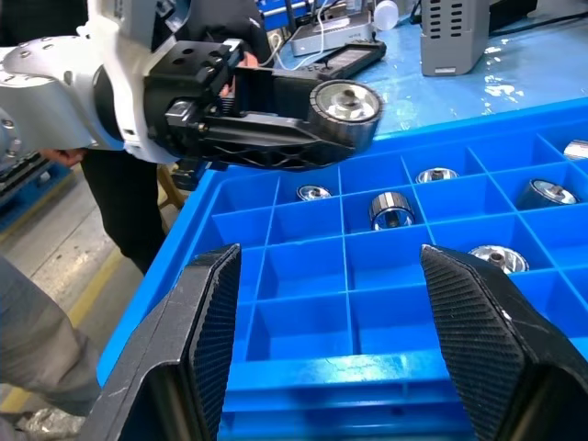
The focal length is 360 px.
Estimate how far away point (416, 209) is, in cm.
25.8
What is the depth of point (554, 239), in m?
0.224
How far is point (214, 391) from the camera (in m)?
0.071
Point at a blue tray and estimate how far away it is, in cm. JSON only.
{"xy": [362, 319], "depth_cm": 21.2}
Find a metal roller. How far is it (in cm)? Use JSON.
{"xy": [390, 210], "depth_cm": 24.2}
